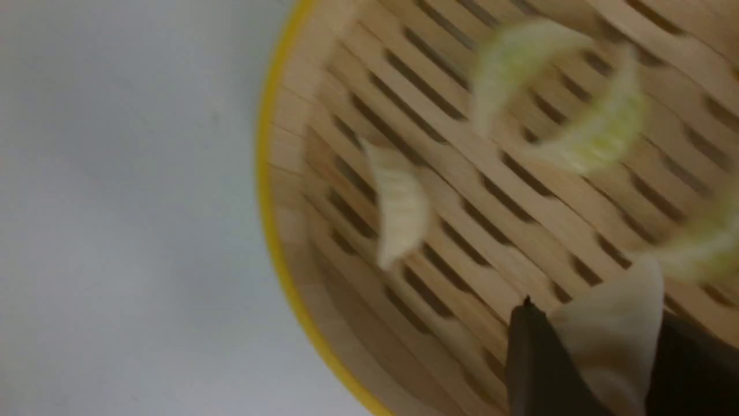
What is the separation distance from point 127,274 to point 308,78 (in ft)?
0.57

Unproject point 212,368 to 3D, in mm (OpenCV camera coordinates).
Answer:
(-93, 89, 309)

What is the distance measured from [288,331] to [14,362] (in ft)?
0.73

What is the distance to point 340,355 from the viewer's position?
0.24 meters

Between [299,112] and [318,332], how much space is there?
0.11 metres

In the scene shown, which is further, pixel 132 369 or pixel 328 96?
pixel 132 369

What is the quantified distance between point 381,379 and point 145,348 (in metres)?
0.17

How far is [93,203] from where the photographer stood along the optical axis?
343mm

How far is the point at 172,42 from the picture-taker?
12.61 inches

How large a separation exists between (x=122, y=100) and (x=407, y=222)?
0.21 metres

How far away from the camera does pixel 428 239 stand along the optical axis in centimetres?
25.1

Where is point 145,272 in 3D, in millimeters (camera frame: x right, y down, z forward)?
(-140, 35, 326)

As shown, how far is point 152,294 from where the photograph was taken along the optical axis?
1.064 feet

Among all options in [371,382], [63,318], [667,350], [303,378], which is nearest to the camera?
[667,350]

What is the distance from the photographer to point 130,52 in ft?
1.09

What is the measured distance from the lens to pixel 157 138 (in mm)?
325

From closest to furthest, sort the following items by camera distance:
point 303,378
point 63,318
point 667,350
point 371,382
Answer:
1. point 667,350
2. point 371,382
3. point 303,378
4. point 63,318

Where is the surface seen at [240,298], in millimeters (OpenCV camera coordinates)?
(-76, 48, 303)

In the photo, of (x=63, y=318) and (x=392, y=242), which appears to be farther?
(x=63, y=318)

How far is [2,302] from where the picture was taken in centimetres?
37.6

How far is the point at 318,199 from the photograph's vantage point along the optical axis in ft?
0.90

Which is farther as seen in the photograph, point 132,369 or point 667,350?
point 132,369
